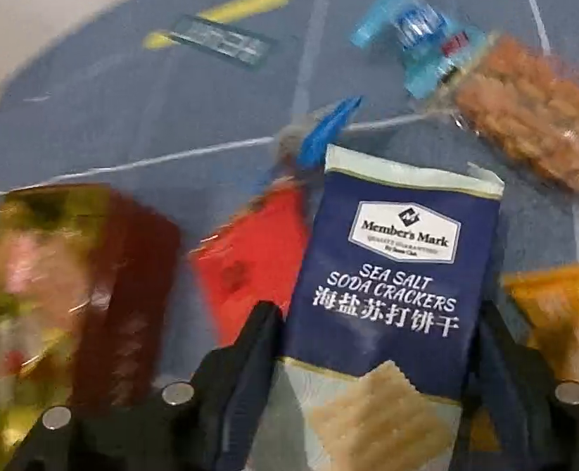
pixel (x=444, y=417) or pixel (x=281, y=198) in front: Pixel (x=444, y=417)
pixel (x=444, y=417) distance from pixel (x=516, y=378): 1.0 inches
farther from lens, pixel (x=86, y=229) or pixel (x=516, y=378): Pixel (x=86, y=229)
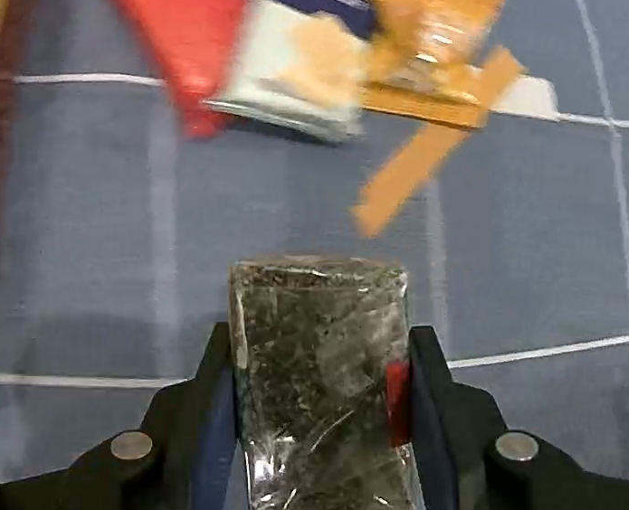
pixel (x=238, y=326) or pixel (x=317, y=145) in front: Pixel (x=238, y=326)
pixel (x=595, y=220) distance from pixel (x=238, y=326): 9.3 inches
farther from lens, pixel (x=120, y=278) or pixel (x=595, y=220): Pixel (x=595, y=220)
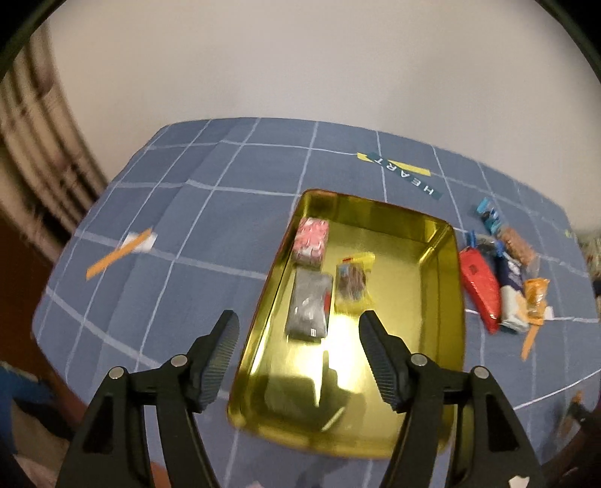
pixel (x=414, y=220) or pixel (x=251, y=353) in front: Pixel (x=251, y=353)
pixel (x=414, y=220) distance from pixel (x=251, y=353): 8.3 inches
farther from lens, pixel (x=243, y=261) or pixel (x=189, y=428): Pixel (x=243, y=261)
